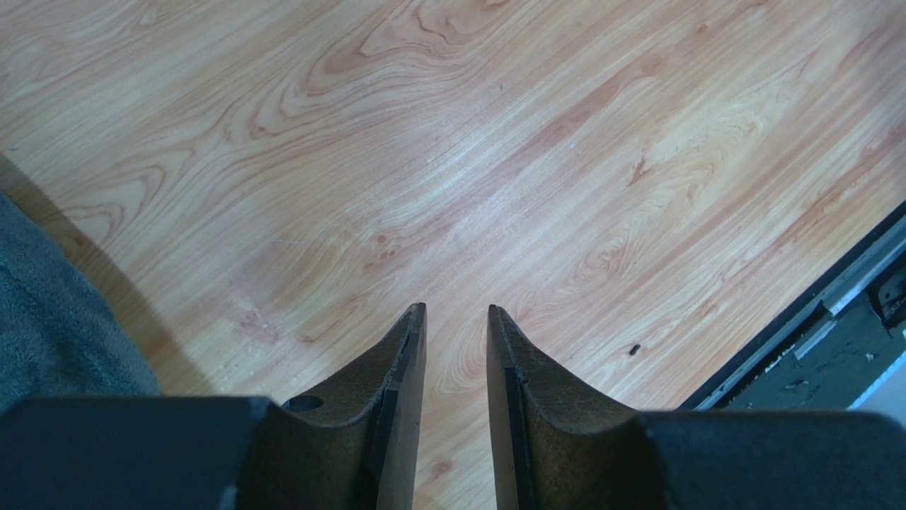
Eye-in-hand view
fingertips—the cloth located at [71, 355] distance, in cm?
approx. 17.4 centimetres
